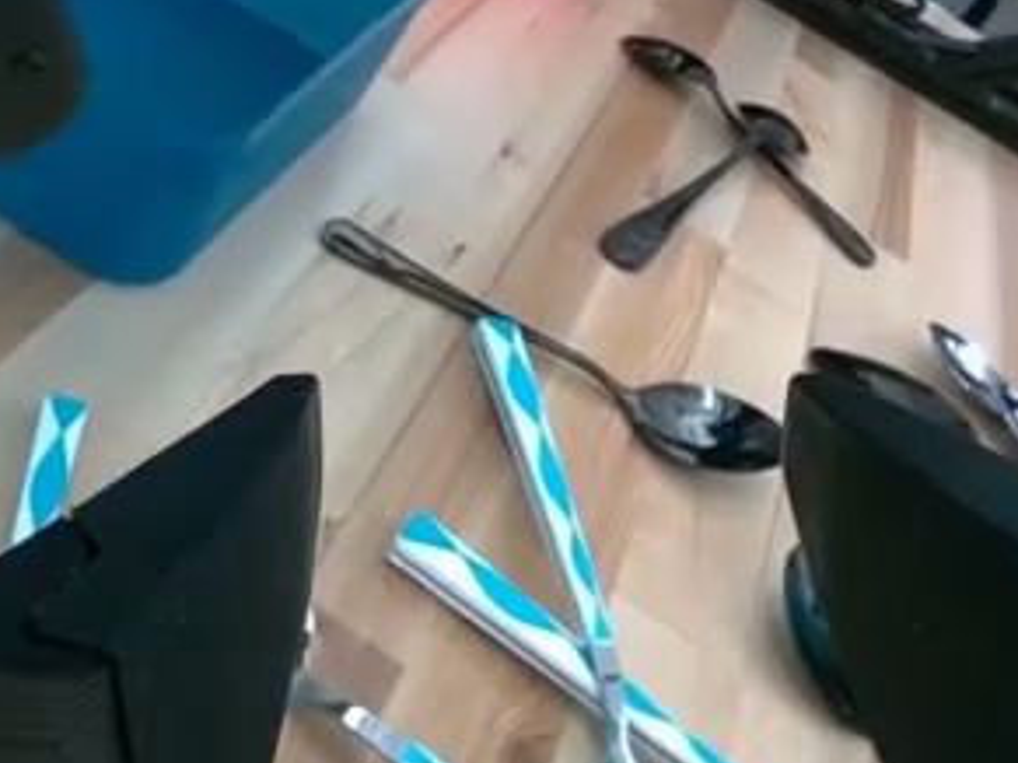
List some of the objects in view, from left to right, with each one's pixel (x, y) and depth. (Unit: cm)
- teal handled utensil: [61, 421], 28.1 cm
- black spoon: [631, 243], 45.8 cm
- black spoon: [659, 57], 58.4 cm
- metal spoon: [694, 425], 37.8 cm

